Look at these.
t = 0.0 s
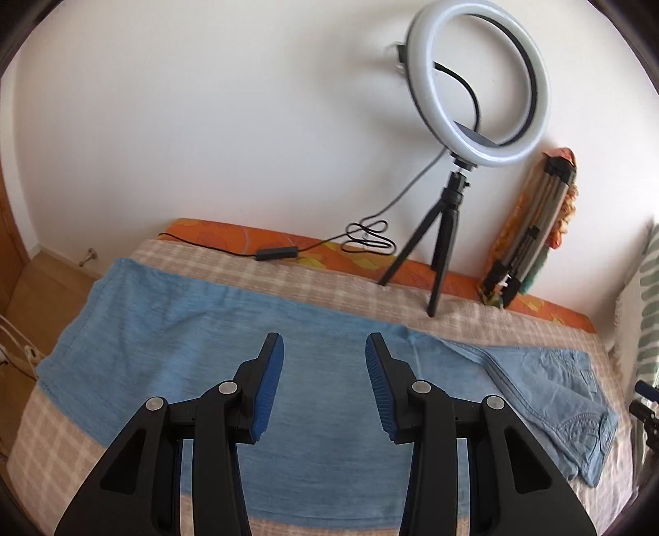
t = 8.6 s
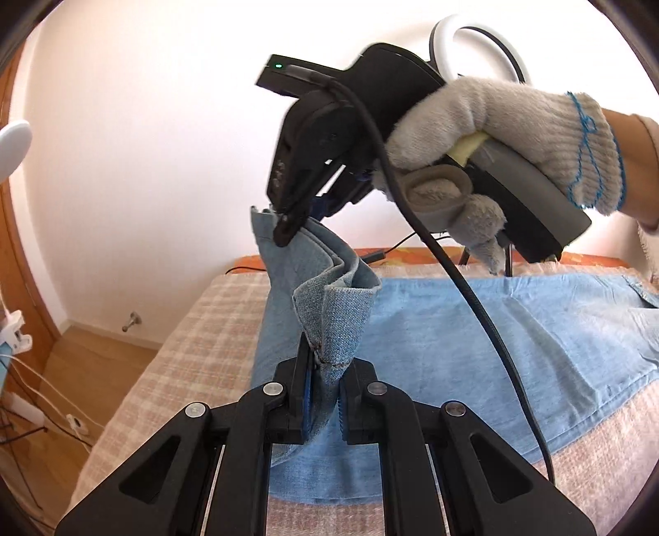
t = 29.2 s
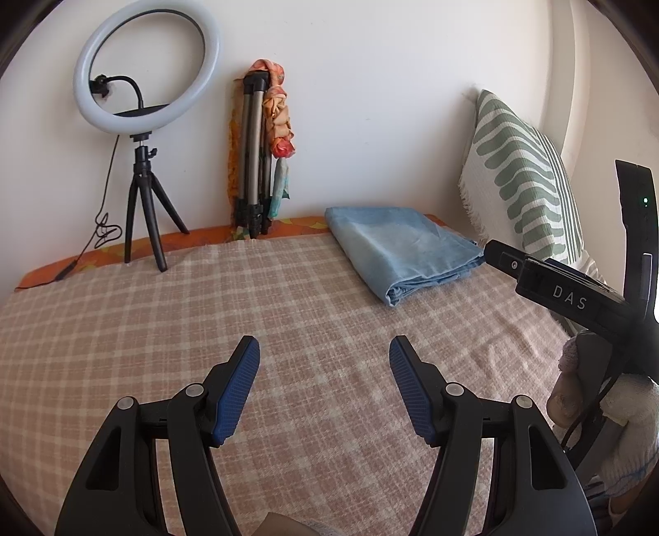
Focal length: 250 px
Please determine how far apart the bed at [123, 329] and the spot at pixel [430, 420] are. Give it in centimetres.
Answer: 33 cm
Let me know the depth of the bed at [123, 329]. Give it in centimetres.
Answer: 23 cm
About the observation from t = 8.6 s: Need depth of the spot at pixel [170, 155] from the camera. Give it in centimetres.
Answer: 39 cm
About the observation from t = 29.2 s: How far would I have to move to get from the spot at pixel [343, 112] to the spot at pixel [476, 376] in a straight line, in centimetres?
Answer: 46 cm
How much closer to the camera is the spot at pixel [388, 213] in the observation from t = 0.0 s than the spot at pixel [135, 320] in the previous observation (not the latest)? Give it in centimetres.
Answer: 27 cm
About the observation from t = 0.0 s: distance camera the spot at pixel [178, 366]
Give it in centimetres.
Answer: 21 cm
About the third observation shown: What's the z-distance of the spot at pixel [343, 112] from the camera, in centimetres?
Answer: 39 cm
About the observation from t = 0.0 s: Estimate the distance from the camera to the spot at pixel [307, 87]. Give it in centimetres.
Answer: 26 cm
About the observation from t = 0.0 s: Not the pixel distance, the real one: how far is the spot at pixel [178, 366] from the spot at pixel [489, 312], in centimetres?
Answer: 42 cm
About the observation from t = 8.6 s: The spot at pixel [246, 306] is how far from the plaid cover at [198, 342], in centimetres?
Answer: 8 cm
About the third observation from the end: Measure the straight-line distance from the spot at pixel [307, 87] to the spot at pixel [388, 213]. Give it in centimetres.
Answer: 21 cm
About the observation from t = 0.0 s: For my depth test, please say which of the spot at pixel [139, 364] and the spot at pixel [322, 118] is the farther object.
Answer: the spot at pixel [322, 118]
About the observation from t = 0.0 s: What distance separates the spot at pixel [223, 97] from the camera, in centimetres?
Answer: 27 cm
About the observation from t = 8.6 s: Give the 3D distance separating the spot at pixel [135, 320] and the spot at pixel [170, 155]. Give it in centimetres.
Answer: 54 cm
